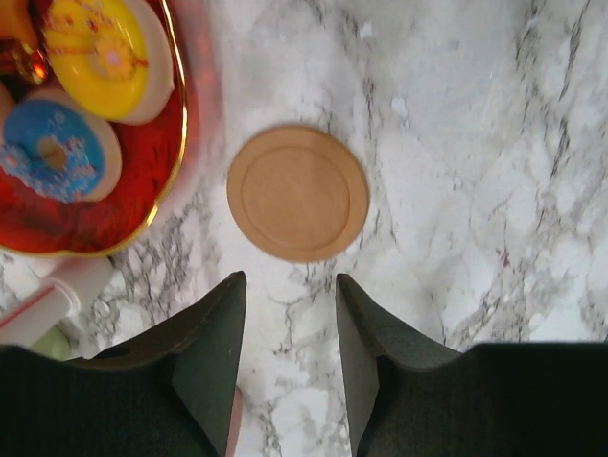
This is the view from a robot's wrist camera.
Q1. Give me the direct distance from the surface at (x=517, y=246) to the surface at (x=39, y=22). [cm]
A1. About 31.3 centimeters apart.

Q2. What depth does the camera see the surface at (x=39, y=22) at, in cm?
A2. I'd estimate 22.2 centimeters.

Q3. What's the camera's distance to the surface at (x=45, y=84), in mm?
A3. 234 millimeters, roughly.

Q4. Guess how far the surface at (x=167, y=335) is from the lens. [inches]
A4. Looks like 3.4 inches.

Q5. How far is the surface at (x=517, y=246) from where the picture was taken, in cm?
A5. Close to 22.3 centimeters.

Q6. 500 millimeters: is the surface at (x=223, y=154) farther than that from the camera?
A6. No.

